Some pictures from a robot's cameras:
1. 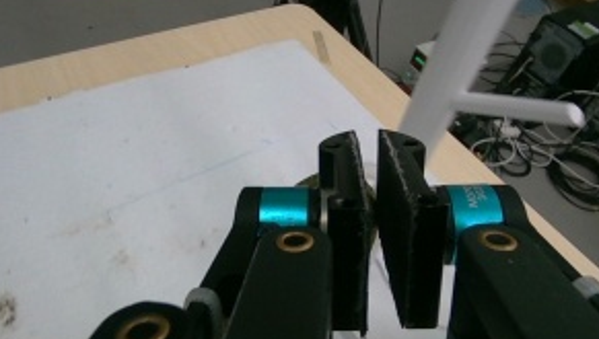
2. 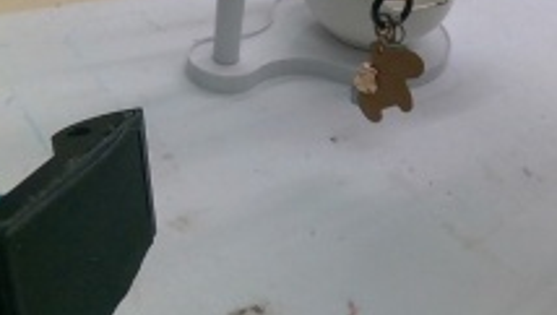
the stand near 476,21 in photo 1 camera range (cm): 15
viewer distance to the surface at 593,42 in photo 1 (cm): 125
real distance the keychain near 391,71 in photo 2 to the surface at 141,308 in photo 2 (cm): 18
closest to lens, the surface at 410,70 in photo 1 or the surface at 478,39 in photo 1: surface at 478,39 in photo 1
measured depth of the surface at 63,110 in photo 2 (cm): 40
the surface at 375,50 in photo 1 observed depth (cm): 164
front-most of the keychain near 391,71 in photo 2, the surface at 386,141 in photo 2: keychain near 391,71 in photo 2
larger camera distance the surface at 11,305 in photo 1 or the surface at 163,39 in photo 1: surface at 163,39 in photo 1
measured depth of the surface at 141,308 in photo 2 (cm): 29
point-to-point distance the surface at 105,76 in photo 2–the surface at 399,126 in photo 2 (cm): 22
